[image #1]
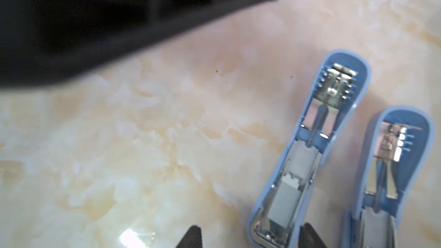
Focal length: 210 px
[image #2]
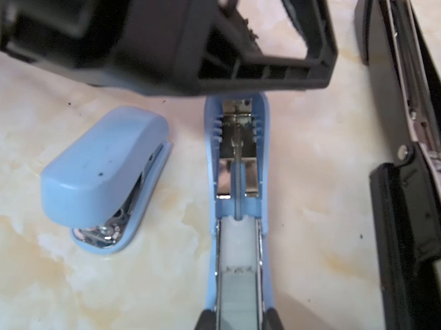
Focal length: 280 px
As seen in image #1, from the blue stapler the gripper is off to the left.
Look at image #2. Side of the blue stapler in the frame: left.
